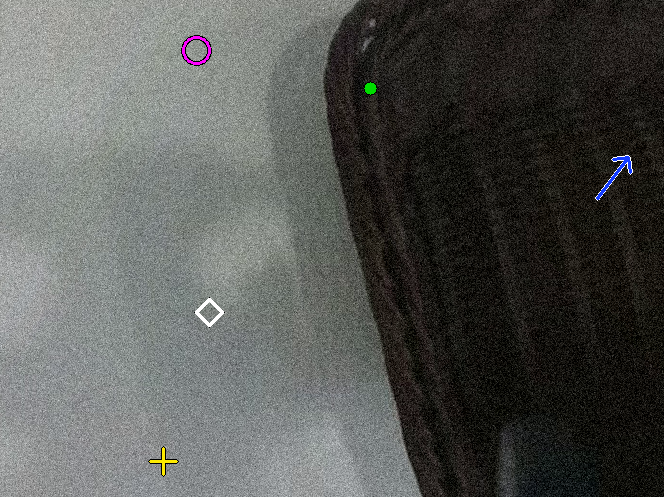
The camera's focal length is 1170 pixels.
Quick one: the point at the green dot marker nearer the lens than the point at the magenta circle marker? yes
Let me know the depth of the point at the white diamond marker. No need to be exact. Around 45 cm.
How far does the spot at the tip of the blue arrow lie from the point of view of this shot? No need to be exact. The spot at the tip of the blue arrow sits about 45 cm away.
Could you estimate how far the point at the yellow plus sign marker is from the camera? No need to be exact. Depth: 44 cm.
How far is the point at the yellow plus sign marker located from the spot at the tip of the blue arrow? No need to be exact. Approximately 21 cm.
